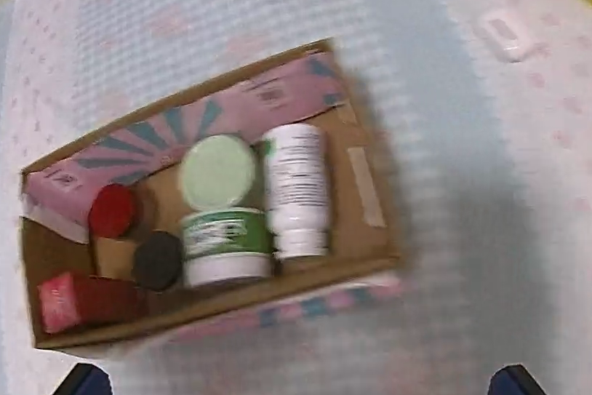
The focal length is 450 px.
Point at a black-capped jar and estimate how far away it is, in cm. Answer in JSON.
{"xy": [156, 260], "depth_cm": 35.9}
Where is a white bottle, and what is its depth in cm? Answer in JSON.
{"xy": [297, 190], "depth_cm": 32.9}
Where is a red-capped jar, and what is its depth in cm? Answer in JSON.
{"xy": [113, 209], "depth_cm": 38.5}
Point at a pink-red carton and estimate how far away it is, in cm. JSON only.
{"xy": [78, 302], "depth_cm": 30.8}
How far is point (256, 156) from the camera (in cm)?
37.8
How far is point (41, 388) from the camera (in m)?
0.425
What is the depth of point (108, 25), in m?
0.475
